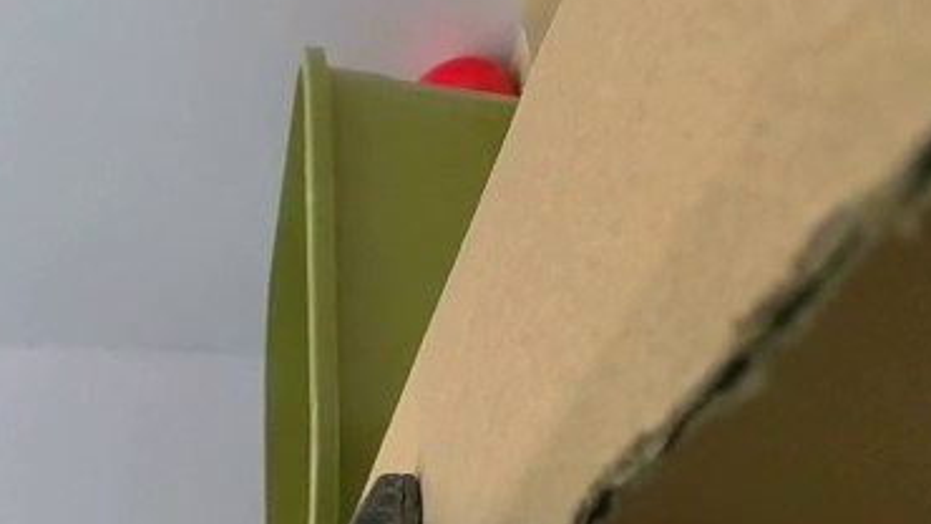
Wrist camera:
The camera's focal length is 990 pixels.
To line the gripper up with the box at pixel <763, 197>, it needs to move 2.3 centimeters to the right.
